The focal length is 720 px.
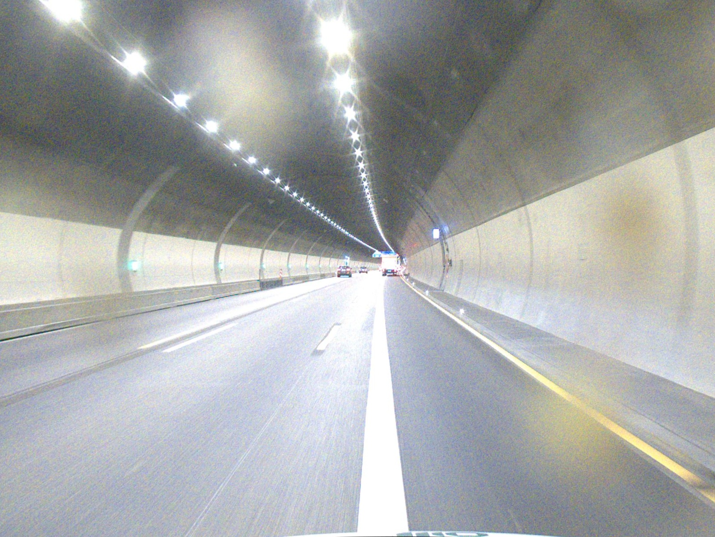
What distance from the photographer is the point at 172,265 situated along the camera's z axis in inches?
1760

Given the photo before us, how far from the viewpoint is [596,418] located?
7.37 metres

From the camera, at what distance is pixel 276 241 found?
8047cm

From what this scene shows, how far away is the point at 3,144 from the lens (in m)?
22.3

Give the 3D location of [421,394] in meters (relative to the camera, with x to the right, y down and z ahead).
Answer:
(0.77, 1.46, 8.75)

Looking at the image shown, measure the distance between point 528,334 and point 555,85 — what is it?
5.49 m

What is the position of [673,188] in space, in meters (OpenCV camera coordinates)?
(4.36, -1.05, 9.76)

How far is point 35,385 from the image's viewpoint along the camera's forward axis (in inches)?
356

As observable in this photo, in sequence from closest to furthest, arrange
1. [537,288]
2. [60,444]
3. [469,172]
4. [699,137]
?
[60,444]
[699,137]
[537,288]
[469,172]

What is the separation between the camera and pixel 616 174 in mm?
11832

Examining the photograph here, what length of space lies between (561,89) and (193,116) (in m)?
21.2

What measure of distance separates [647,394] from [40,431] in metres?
6.45

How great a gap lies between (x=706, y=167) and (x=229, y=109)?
25.5 meters

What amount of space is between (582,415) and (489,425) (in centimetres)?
123

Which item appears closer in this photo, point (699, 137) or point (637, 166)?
point (699, 137)

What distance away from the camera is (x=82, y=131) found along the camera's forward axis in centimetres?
2565

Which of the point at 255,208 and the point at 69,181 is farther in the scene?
the point at 255,208

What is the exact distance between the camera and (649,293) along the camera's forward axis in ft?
34.8

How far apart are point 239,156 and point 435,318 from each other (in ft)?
71.4

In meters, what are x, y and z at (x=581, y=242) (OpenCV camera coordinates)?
(4.52, -0.50, 14.37)

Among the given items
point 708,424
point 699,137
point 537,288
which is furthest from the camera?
point 537,288

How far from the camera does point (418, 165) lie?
33.4 metres
